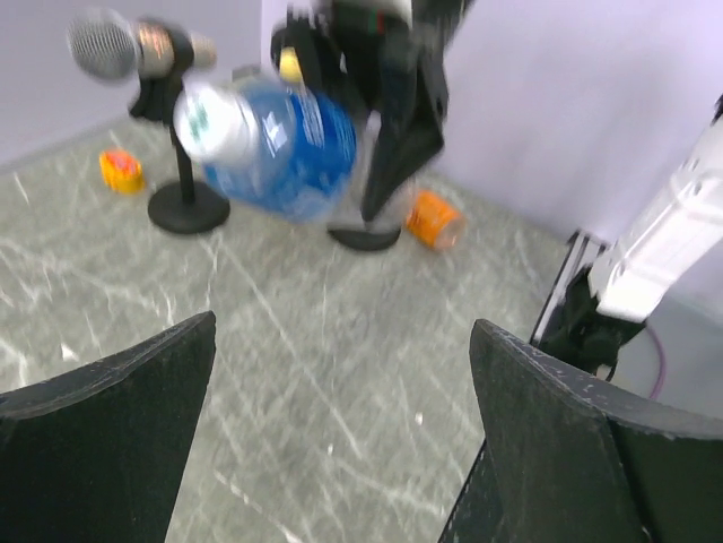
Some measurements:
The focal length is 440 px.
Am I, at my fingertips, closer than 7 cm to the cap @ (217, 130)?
nope

